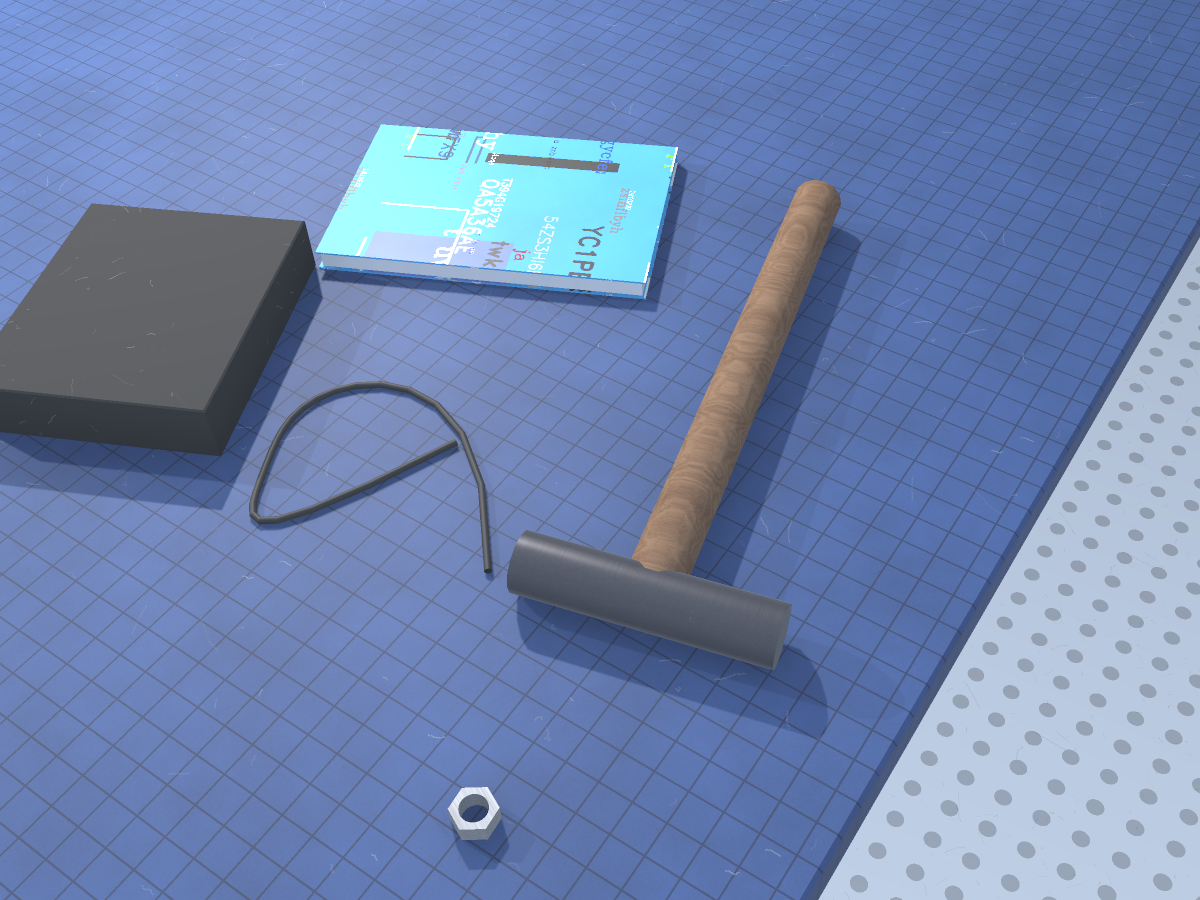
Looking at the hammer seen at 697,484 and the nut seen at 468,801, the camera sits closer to the nut.
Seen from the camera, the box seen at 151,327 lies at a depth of 60 centimetres.
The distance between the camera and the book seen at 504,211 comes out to 68 centimetres.
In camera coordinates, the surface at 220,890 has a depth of 45 centimetres.
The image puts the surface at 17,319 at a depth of 61 centimetres.
